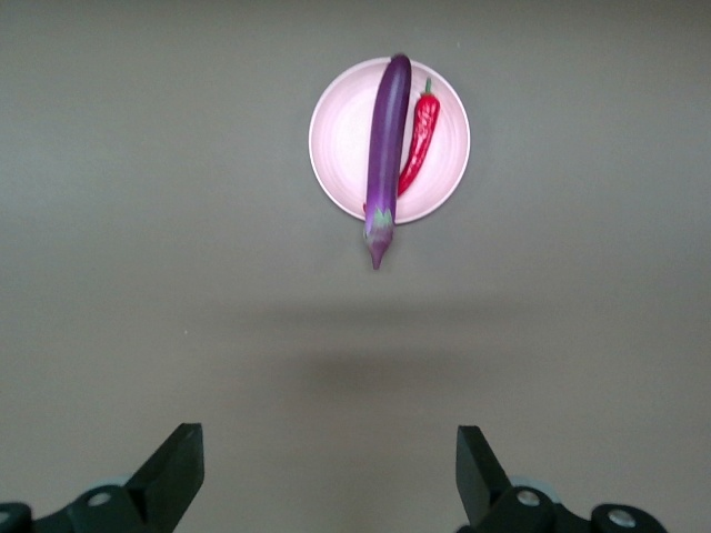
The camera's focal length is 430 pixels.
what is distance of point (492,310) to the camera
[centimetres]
56.6

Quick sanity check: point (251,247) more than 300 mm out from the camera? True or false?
true

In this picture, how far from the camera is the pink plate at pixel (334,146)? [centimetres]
54.8

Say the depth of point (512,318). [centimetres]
56.6

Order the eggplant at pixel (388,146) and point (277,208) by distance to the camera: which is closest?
eggplant at pixel (388,146)

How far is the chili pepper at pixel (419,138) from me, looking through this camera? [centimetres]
52.0

